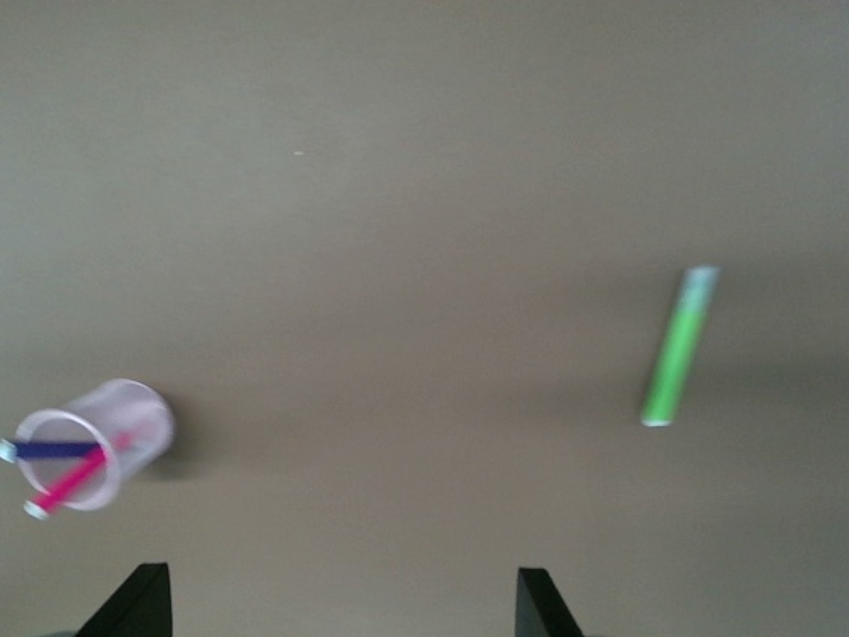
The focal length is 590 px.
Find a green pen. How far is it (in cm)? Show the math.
Position in the image: (690, 314)
Edges: (653, 427), (705, 265)
Size in pixels = √((705 - 653)² + (427 - 265)²) = 170 px
Real size ≈ 13.6 cm
Distance from the camera = focal length · real size / size in pixels = 590 · 13.6 / 170 = 47.2 cm
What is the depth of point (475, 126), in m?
0.445
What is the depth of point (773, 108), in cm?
40.8
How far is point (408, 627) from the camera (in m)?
0.601
